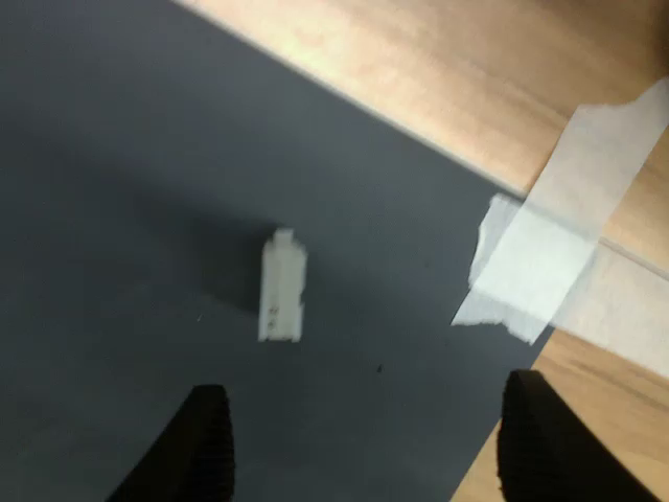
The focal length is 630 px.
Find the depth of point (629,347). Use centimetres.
22.0 cm.

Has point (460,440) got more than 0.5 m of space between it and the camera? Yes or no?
No.

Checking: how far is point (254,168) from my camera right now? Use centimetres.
18.8 cm.

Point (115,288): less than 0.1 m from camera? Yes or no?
No.

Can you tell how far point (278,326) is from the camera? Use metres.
0.181 m.

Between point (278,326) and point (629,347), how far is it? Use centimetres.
12.4 cm.

